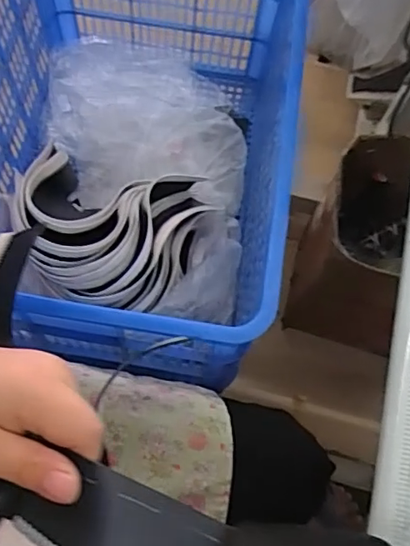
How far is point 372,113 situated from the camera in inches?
50.26

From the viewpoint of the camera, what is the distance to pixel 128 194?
74.5cm

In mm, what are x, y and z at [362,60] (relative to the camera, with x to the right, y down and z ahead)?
(278, -377, 981)

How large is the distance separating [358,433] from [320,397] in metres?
0.097

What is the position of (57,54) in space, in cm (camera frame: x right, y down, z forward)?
(-24.5, -36.2, 89.1)

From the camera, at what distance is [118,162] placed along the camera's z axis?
86.8 cm

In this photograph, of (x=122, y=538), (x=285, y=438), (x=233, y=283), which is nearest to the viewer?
(x=122, y=538)

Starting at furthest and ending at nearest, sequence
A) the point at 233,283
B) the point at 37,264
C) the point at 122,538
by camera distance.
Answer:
1. the point at 233,283
2. the point at 37,264
3. the point at 122,538

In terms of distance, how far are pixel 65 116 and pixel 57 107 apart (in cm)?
2.9

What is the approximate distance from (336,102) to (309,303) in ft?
1.765

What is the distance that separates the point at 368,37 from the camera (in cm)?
92.6

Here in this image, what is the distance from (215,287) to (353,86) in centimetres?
75.4

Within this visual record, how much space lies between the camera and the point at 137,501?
25.8 centimetres

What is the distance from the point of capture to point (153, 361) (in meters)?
0.700

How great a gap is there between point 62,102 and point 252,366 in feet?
2.063

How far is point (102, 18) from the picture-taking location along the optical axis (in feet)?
2.923

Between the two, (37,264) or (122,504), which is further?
(37,264)

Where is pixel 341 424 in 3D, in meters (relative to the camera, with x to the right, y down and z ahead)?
(0.265, 0.296, 1.081)

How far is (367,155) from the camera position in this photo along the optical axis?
2.958 ft

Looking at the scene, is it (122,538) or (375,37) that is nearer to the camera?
(122,538)

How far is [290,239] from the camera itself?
120.6 centimetres

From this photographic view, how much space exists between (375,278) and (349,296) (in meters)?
0.093

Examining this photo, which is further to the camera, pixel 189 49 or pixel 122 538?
pixel 189 49
